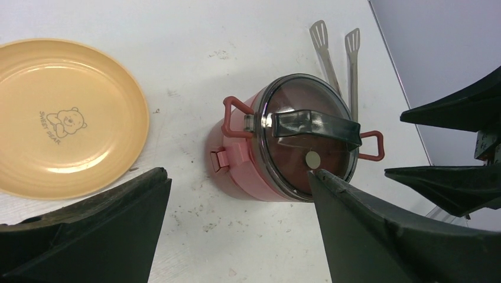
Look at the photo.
Q: In order to align with the lid @ (312, 132), should the arm translate left or right?
A: In the photo, the lid @ (312, 132) is found to the right of the gripper.
Q: Say whether the arm needs to shift left or right to align with the yellow plate @ (75, 115).
A: With the gripper as reference, the yellow plate @ (75, 115) sits to the left.
Q: What's the approach-axis offset to the lid @ (312, 132) from the fingertips? A rough figure will do.
A: The along-axis distance from the fingertips to the lid @ (312, 132) works out to 0.08 m.
Q: What's the approach-axis offset to the yellow plate @ (75, 115) from the fingertips? A rough figure will do.
A: In the gripper's forward direction, the gap from the tips to the yellow plate @ (75, 115) measures 0.16 m.
